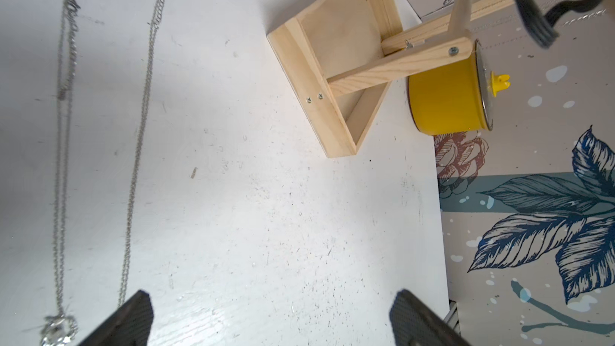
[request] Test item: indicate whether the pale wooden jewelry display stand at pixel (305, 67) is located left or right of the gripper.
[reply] right
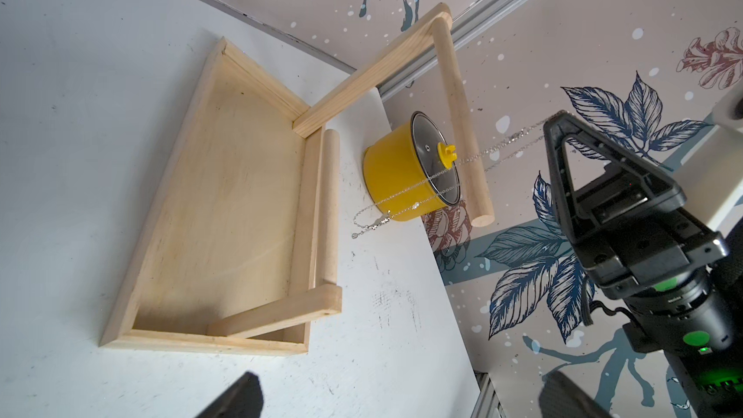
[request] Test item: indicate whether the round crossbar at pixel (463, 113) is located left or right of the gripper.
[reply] right
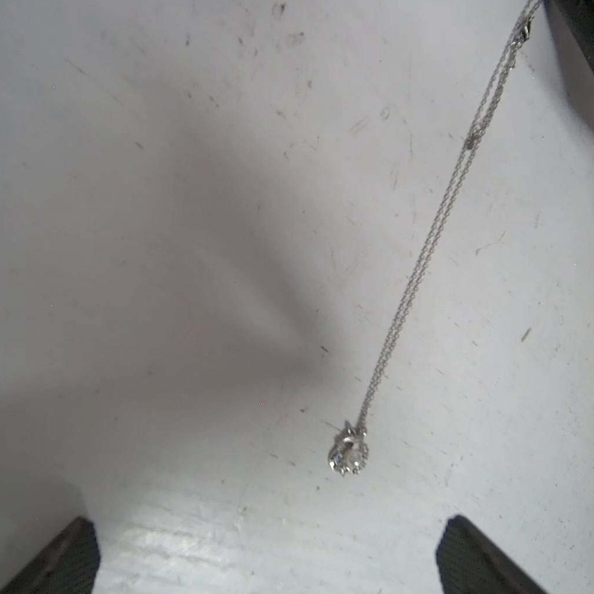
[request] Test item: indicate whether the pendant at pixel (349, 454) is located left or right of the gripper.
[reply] right
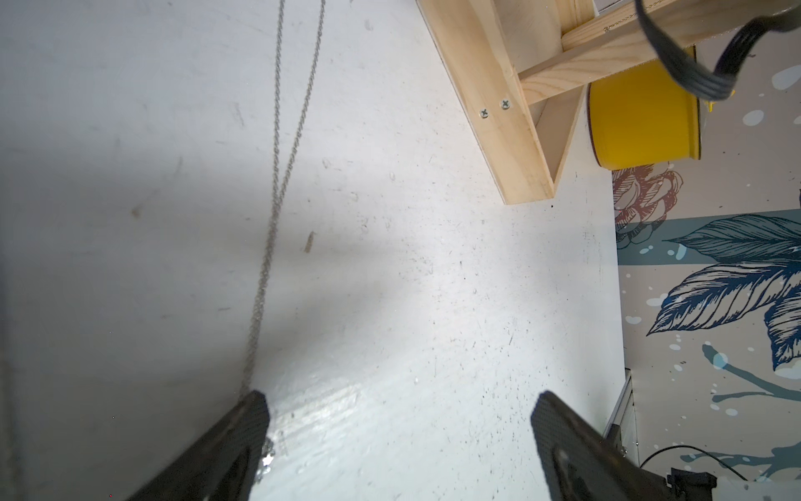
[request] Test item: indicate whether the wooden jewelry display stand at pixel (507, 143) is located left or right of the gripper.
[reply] right
